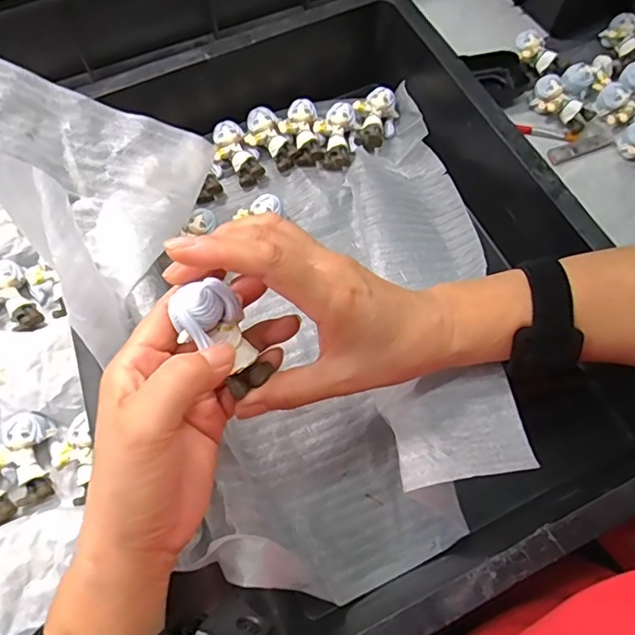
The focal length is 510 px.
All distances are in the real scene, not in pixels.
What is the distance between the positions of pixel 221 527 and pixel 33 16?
1.477 ft

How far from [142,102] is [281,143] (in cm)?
12.6

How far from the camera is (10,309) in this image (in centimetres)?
40.7

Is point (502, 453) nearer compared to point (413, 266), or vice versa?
point (502, 453)

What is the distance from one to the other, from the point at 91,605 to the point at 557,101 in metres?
0.534

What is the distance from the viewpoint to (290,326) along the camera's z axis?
0.279 meters

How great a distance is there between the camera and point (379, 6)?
0.454m

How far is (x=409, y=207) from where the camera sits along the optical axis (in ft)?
1.441

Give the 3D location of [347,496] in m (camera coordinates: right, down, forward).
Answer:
(0.021, 0.129, 0.370)

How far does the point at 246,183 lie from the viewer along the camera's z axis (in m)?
0.479

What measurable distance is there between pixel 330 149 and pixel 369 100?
6.3cm

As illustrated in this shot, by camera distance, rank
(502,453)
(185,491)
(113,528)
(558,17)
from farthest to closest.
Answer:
(558,17) → (502,453) → (185,491) → (113,528)

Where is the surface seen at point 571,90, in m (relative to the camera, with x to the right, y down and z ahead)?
(0.253, -0.226, 0.510)

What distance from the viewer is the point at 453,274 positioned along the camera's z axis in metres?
0.385

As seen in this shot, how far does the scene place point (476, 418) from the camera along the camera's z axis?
0.294 metres

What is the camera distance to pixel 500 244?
45.4 cm

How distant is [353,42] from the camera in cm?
48.6

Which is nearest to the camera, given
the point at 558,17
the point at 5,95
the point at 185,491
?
the point at 185,491

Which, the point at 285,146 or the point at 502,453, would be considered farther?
the point at 285,146

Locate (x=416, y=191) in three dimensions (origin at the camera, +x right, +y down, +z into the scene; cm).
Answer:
(8.8, -11.2, 45.5)

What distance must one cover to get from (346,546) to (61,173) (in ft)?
1.035

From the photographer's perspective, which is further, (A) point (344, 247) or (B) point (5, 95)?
(A) point (344, 247)

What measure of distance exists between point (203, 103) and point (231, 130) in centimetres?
4.6
